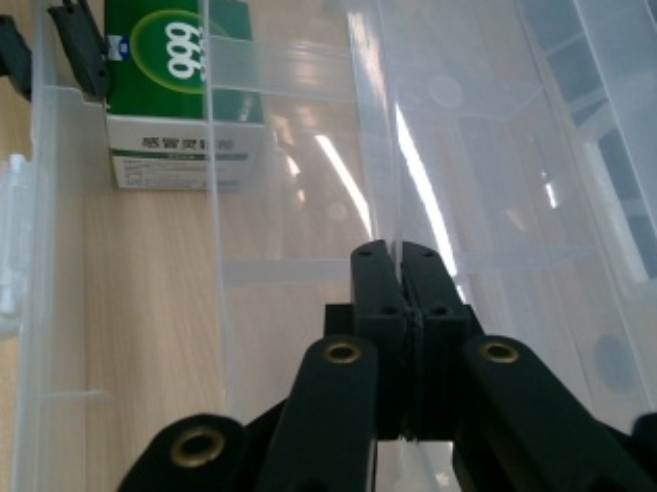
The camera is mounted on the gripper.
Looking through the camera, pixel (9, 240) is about 173 mm away.
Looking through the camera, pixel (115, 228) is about 281 mm away.
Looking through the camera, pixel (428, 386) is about 80 mm away.
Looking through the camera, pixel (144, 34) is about 247 mm away.
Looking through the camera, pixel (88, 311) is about 262 mm away.
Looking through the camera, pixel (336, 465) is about 51 mm away.
